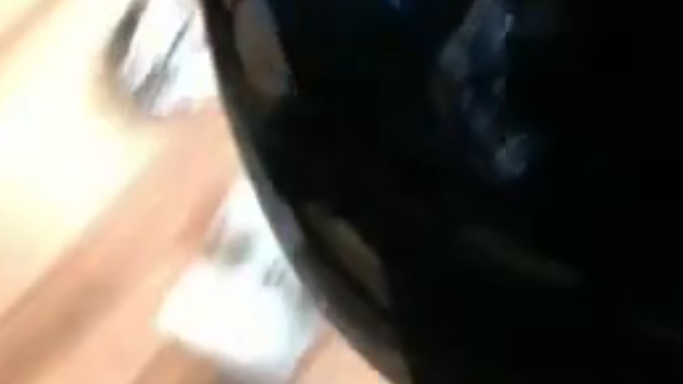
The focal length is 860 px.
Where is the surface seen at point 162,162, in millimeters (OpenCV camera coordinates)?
(-57, -9, 295)

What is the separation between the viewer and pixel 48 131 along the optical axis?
286 millimetres

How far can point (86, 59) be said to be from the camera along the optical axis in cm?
29.2

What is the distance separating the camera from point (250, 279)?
258 millimetres

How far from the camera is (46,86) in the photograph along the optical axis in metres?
0.29

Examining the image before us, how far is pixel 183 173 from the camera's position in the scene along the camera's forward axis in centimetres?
29.7

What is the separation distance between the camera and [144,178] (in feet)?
0.96

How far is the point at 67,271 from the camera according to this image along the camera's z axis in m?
0.28

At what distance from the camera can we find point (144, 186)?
0.961ft

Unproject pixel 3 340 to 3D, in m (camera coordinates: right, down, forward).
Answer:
(-0.101, 0.045, 0.277)

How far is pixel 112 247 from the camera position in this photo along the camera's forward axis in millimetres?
289
